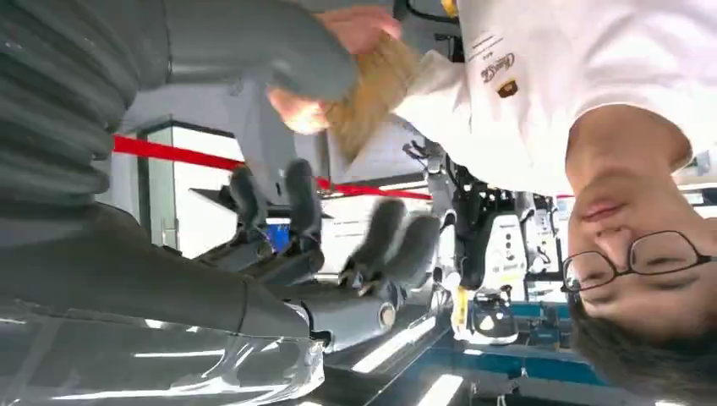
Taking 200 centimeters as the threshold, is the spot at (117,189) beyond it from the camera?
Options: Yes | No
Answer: Yes
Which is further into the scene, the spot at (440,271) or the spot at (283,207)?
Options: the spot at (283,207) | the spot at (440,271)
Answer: the spot at (440,271)
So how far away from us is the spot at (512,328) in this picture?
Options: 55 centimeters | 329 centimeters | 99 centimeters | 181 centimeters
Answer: 181 centimeters
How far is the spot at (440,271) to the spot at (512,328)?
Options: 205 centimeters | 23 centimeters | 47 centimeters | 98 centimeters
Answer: 47 centimeters
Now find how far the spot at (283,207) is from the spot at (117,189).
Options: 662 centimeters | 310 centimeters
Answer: 310 centimeters
